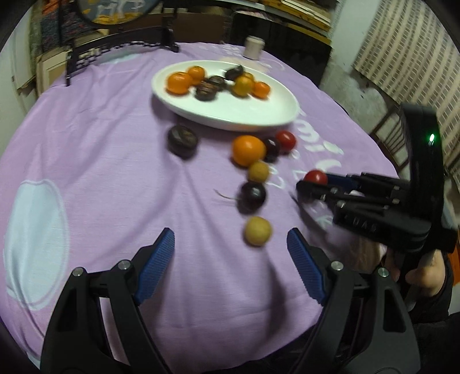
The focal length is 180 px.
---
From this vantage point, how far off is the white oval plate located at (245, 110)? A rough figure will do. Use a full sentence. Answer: Measured from the camera, the white oval plate located at (245, 110) is 0.27 m away.
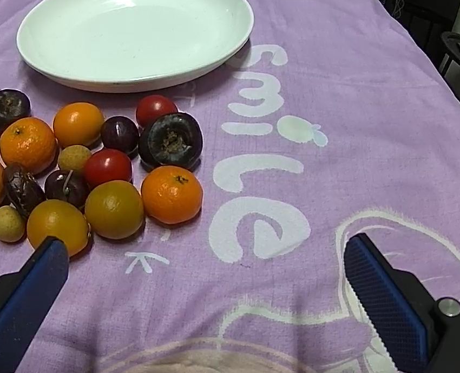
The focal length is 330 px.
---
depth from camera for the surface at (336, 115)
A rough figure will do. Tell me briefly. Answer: The surface at (336, 115) is at a depth of 0.28 m.
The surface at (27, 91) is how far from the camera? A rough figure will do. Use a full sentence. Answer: The distance from the camera to the surface at (27, 91) is 0.26 m.
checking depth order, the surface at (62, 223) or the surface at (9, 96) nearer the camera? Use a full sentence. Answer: Looking at the surface at (62, 223) and the surface at (9, 96), the camera sits closer to the surface at (62, 223).
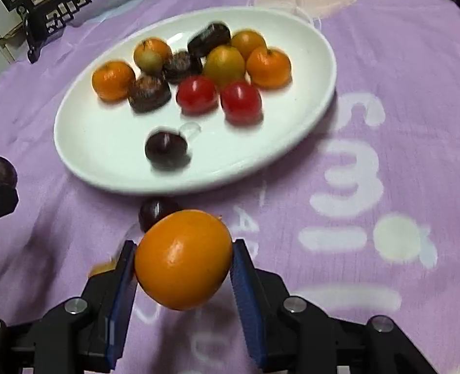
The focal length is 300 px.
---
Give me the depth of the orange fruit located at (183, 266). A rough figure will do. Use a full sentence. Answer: From the lens, the orange fruit located at (183, 266) is about 0.10 m away.
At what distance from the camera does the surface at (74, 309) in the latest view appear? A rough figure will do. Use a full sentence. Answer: The distance from the camera to the surface at (74, 309) in the latest view is 0.07 m.
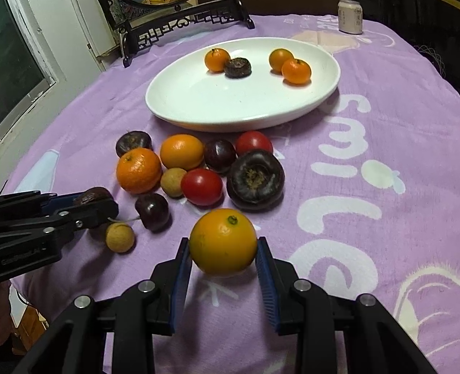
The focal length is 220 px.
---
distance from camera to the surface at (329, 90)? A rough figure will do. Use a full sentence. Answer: Along the camera's viewing axis, the surface at (329, 90) is 0.19 m out.
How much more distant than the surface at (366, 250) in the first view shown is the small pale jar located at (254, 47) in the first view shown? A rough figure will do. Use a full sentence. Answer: The range offset of the small pale jar located at (254, 47) in the first view shown beyond the surface at (366, 250) in the first view shown is 0.33 m.
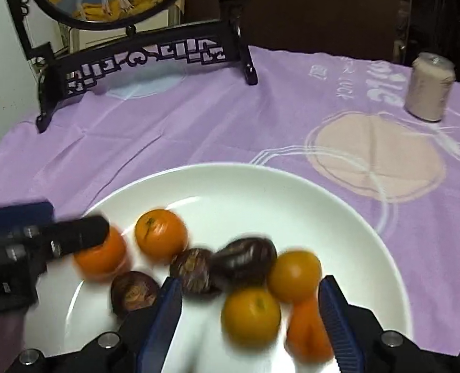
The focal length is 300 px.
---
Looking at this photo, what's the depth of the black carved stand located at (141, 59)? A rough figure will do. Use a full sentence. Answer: From where the picture was taken, the black carved stand located at (141, 59) is about 0.47 m away.
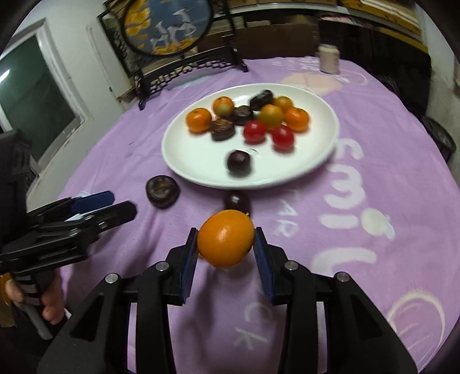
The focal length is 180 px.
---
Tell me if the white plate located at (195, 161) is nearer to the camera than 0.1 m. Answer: no
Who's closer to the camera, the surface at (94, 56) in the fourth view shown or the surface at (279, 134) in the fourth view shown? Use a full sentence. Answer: Measured from the camera, the closer of the surface at (94, 56) in the fourth view shown and the surface at (279, 134) in the fourth view shown is the surface at (279, 134) in the fourth view shown.
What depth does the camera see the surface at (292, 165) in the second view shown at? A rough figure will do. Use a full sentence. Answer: As far as I can tell, the surface at (292, 165) in the second view shown is 0.25 m from the camera.
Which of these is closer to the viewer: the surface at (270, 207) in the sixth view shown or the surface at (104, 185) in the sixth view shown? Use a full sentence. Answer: Between the surface at (270, 207) in the sixth view shown and the surface at (104, 185) in the sixth view shown, the one more in the foreground is the surface at (270, 207) in the sixth view shown.
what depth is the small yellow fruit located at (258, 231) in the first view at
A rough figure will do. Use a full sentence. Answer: The estimated depth of the small yellow fruit located at (258, 231) in the first view from the camera is 0.14 m.
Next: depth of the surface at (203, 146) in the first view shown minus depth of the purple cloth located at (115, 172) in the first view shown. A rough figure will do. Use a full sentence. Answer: The depth gap between the purple cloth located at (115, 172) in the first view shown and the farther surface at (203, 146) in the first view shown is 0.05 m.
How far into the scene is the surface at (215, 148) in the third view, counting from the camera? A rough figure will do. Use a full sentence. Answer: The camera sees the surface at (215, 148) in the third view at a depth of 0.22 m.
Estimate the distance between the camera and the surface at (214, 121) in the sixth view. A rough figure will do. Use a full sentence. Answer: Relative to the camera, the surface at (214, 121) in the sixth view sits at a depth of 0.25 m.
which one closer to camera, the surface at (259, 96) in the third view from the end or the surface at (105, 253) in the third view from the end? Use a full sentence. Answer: Of the surface at (105, 253) in the third view from the end and the surface at (259, 96) in the third view from the end, the one nearer the lens is the surface at (105, 253) in the third view from the end.
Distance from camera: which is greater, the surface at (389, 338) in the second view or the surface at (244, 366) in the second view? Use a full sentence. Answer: Of the surface at (389, 338) in the second view and the surface at (244, 366) in the second view, the more distant from the viewpoint is the surface at (244, 366) in the second view.
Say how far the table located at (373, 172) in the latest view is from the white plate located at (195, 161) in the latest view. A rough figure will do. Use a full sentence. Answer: In the real scene, the table located at (373, 172) in the latest view and the white plate located at (195, 161) in the latest view are separated by 0.24 m, point to point.
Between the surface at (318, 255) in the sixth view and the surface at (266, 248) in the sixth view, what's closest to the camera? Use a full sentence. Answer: Between the surface at (266, 248) in the sixth view and the surface at (318, 255) in the sixth view, the nearer to the camera turns out to be the surface at (266, 248) in the sixth view.
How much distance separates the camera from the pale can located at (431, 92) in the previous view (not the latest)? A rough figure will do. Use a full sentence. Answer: The scene depth at the pale can located at (431, 92) in the previous view (not the latest) is 0.31 m.
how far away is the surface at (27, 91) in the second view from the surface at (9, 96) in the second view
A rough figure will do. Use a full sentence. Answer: The estimated distance from the surface at (27, 91) in the second view to the surface at (9, 96) in the second view is 0.04 m.
